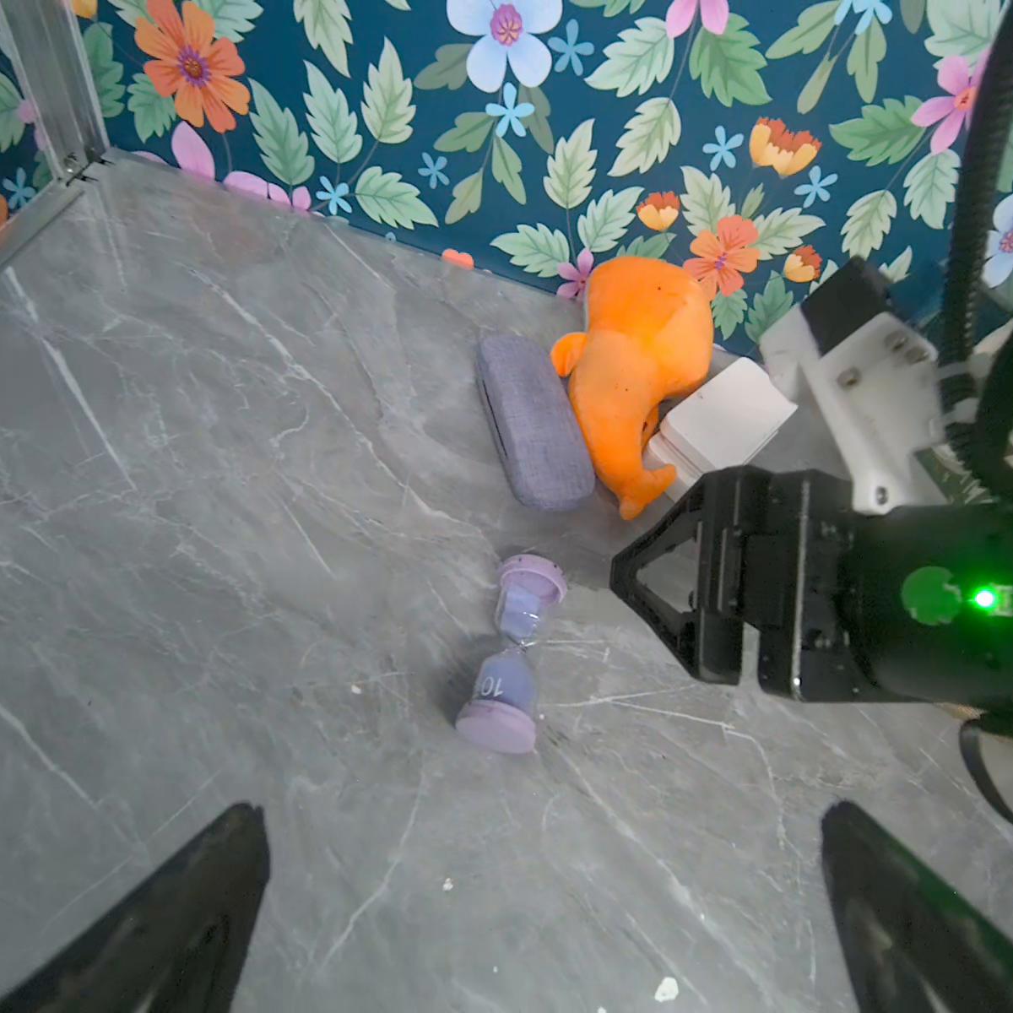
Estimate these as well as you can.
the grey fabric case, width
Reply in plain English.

About 62mm, judging by the image.

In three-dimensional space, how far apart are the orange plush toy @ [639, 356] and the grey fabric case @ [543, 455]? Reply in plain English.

Around 115mm, point to point.

